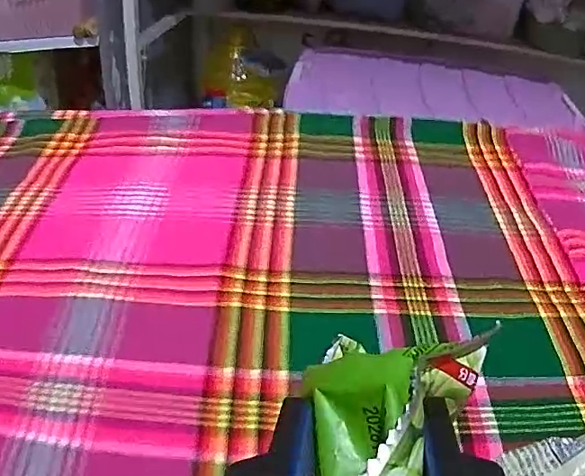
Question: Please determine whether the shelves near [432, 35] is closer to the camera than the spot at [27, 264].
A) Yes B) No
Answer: B)

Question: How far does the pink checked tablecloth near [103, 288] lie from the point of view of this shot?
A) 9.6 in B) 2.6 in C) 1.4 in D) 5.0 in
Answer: A)

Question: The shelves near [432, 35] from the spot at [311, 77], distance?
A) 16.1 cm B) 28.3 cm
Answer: B)

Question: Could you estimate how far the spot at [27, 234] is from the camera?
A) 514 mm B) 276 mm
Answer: B)

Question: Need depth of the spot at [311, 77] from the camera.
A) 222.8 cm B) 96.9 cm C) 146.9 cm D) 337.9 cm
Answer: B)

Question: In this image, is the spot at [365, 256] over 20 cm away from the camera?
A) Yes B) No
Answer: A)

